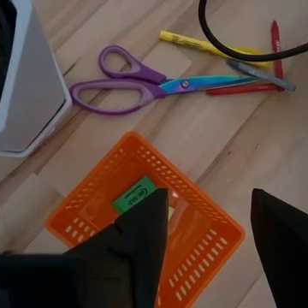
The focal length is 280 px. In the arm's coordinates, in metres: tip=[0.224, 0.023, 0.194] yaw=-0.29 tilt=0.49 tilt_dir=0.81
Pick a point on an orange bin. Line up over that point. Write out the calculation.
Orange bin: at (199, 249)
Spot straight below the gripper: (153, 189)
Offset right in the image ≈ 0.049 m
Offset up in the image ≈ -0.066 m
Image right, in the arm's axes = (cos(yaw), sin(yaw)) = (cos(-0.29), sin(-0.29)) = (0.958, -0.286)
Image up, in the arm's axes = (-sin(yaw), cos(yaw)) = (0.286, 0.958)
Move = offset right × image right + offset up × image up = 0.049 × (0.958, -0.286) + (-0.066) × (0.286, 0.958) = (0.028, -0.077) m
Target = tip + move = (0.224, 0.023) + (0.028, -0.077) = (0.252, -0.054) m
Distance to move = √(0.028² + (-0.077)²) = 0.082 m
Lined up before moving (within 0.02 m)? 0.082 ≥ 0.02, so no
